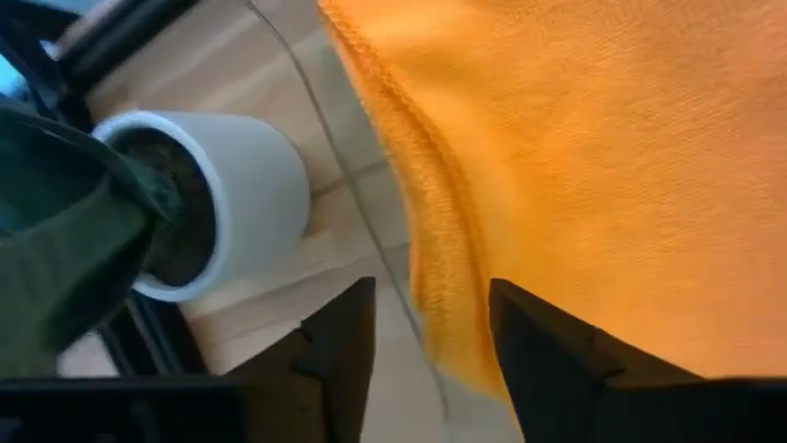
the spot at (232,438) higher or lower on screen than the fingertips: lower
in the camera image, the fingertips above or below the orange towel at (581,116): below
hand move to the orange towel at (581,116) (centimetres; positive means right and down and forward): (+7, -4, +8)
